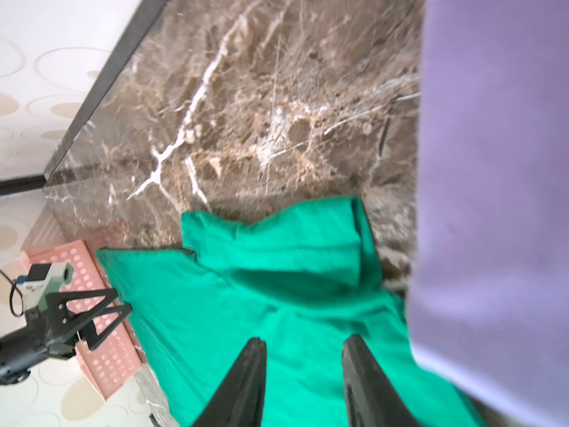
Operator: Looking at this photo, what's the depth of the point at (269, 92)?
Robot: About 14.2 centimetres
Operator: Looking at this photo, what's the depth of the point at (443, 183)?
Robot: About 9.7 centimetres
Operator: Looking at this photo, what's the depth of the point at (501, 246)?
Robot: About 8.9 centimetres
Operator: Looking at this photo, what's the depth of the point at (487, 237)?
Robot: About 9.2 centimetres
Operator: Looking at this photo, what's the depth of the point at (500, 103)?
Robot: About 7.7 centimetres
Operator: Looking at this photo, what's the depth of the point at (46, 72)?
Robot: About 29.3 centimetres
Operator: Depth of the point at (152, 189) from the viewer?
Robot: About 27.9 centimetres
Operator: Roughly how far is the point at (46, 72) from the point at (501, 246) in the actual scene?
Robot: About 44.0 centimetres
